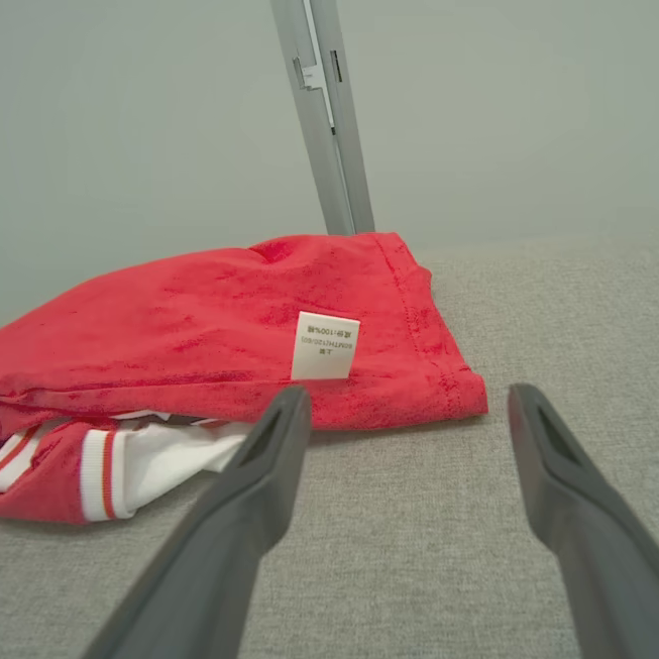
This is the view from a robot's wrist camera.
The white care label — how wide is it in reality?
About 2.5 cm across.
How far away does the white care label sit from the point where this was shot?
Estimated at 20.8 cm.
